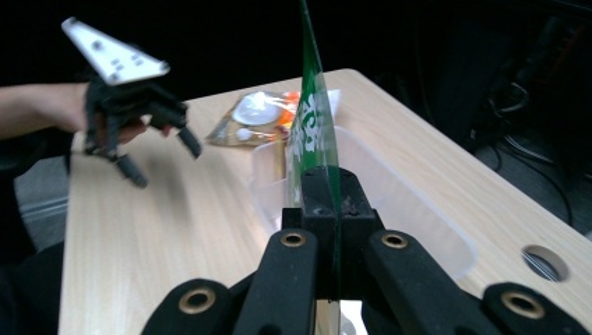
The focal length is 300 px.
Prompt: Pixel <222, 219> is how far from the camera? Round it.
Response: Around 40 cm

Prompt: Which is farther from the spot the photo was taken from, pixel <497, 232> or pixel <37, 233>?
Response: Pixel <37, 233>

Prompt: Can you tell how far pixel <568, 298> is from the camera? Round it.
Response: Around 34 cm

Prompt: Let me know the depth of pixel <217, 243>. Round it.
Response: Around 37 cm

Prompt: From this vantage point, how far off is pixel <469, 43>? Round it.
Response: Around 128 cm

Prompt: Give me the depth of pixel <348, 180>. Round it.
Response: Around 10 cm

